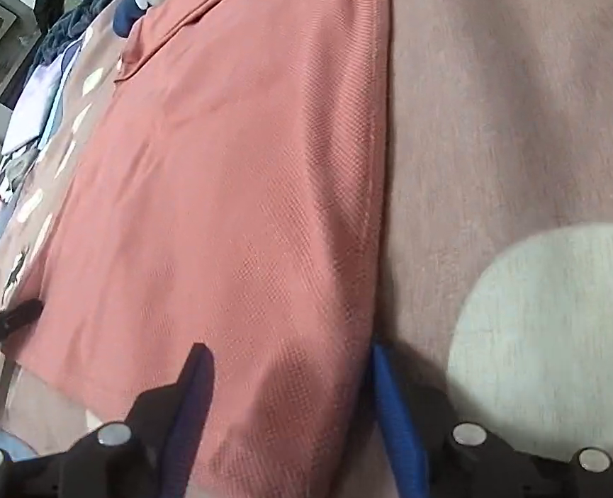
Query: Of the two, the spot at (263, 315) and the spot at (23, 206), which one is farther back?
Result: The spot at (23, 206)
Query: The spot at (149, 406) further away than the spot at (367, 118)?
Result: Nope
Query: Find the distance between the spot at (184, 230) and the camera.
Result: 211 mm
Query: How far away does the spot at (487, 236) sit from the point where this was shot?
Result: 112 mm
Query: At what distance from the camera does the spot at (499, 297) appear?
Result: 104 mm
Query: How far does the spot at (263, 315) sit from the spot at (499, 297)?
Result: 80 mm
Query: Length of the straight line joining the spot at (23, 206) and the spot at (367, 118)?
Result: 792 mm
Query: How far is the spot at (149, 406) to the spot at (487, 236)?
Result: 96 mm
